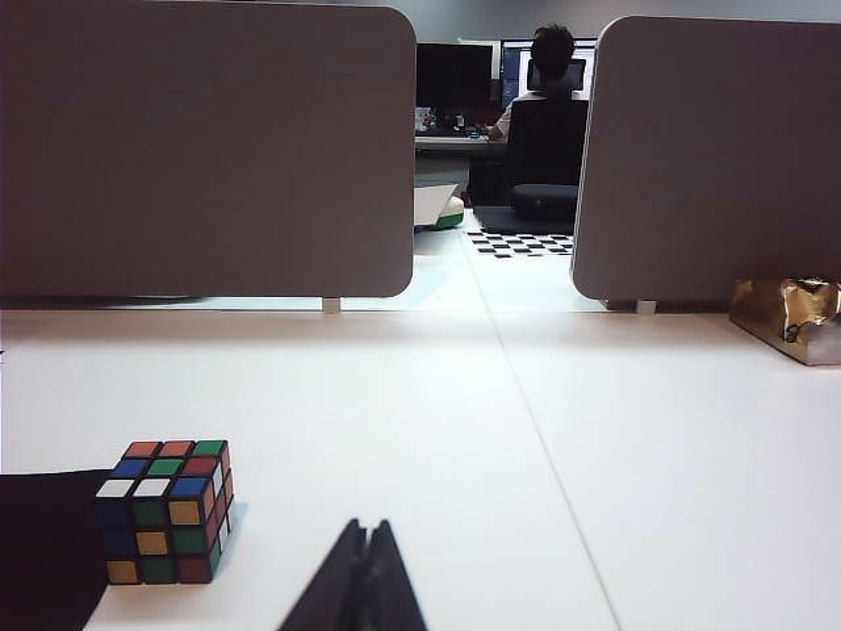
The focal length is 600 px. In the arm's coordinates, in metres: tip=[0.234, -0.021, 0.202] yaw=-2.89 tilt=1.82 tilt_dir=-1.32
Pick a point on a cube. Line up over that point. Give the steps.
Cube: at (164, 500)
Spot straight below the gripper: below the picture
Gap right in the picture ≈ -0.128 m
Gap up in the picture ≈ 0.188 m
Picture right, in the arm's axes = (cos(yaw), sin(yaw)) = (cos(-2.89), sin(-2.89)) = (-0.969, -0.249)
Picture up, in the arm's axes = (-sin(yaw), cos(yaw)) = (0.249, -0.969)
Move = gap right · picture right + gap up · picture up = -0.128 · (-0.969, -0.249) + 0.188 · (0.249, -0.969) = (0.171, -0.150) m
Target = tip + move = (0.234, -0.021) + (0.171, -0.150) = (0.405, -0.171) m
Distance to move = √(0.171² + (-0.150)²) = 0.227 m
Lined up to begin with (within 0.02 m)? 0.227 ≥ 0.02, so no
